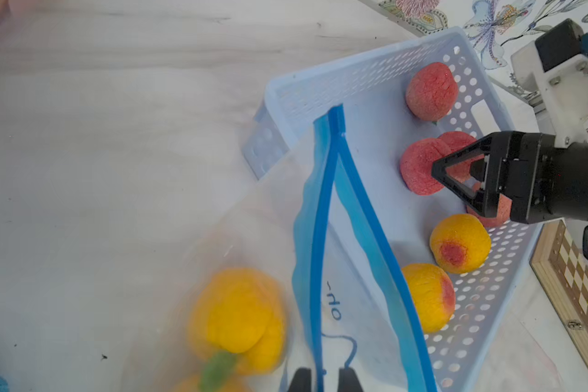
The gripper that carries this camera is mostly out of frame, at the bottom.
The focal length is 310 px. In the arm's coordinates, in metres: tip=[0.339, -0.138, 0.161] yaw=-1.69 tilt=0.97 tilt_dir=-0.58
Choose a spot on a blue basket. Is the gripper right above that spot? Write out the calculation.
Blue basket: pixel (453, 344)
Where the gripper would land: (206, 361)
Offset right in the picture ≈ 0.194 m
Offset up in the picture ≈ 0.008 m
Picture right, in the arm's axes = (cos(yaw), sin(yaw)) = (cos(-1.69), sin(-1.69)) = (-0.119, -0.993)
Picture up, in the arm's axes = (-sin(yaw), cos(yaw)) = (0.993, -0.119)
Move = offset right × picture right + offset up × picture up = 0.194 × (-0.119, -0.993) + 0.008 × (0.993, -0.119) = (-0.015, -0.194) m
New position = tip + move = (0.339, -0.138) + (-0.015, -0.194) = (0.324, -0.332) m
Length of the move = √((-0.015)² + (-0.194)²) = 0.195 m
Lined up (within 0.02 m)? 0.195 ≥ 0.02, so no
